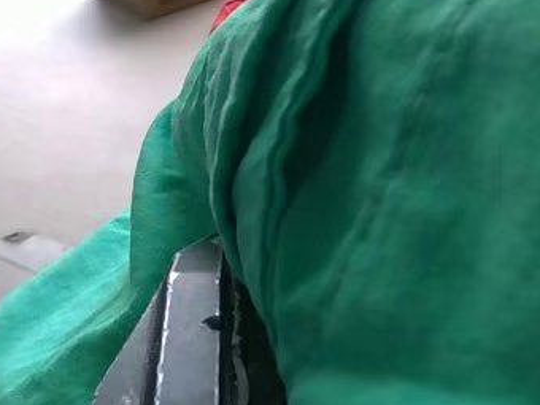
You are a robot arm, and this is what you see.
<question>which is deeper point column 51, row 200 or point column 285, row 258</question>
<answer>Probably point column 51, row 200.</answer>
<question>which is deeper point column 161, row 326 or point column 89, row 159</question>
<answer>Probably point column 89, row 159.</answer>
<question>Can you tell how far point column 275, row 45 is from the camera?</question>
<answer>That's 7.1 centimetres.</answer>
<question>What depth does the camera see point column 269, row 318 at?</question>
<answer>The depth is 6.8 centimetres.</answer>
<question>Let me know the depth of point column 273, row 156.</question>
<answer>About 6.8 centimetres from the camera.</answer>
